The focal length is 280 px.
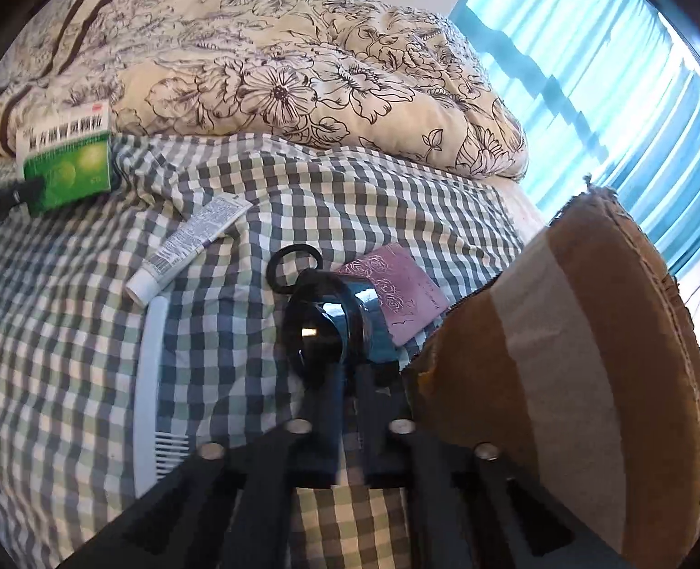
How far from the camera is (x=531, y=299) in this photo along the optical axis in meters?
0.073

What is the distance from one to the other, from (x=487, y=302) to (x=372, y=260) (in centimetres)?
12.3

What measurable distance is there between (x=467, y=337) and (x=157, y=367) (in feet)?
0.508

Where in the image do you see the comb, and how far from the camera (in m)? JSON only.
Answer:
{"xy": [150, 393], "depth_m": 0.114}

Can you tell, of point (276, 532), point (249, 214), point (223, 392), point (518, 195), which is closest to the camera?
point (276, 532)

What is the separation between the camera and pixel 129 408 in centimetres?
10.4

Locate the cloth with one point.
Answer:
[97,311]

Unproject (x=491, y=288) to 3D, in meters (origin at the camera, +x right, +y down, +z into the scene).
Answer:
(0.053, 0.001, 0.096)

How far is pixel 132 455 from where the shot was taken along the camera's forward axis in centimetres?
9.0

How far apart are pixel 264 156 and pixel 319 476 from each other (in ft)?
0.752

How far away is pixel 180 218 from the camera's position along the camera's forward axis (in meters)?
0.179

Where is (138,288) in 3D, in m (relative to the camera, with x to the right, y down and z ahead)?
(-0.125, 0.001, 0.133)

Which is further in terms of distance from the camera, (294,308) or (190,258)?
(190,258)

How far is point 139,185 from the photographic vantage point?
6.59 inches

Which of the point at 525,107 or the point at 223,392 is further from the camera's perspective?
the point at 525,107

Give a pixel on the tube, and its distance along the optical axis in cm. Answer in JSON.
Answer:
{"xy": [188, 243], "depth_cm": 16.5}

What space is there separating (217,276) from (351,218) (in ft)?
0.375

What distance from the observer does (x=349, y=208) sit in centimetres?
23.2

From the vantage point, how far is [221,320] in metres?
0.149

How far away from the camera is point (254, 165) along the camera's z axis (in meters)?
0.211
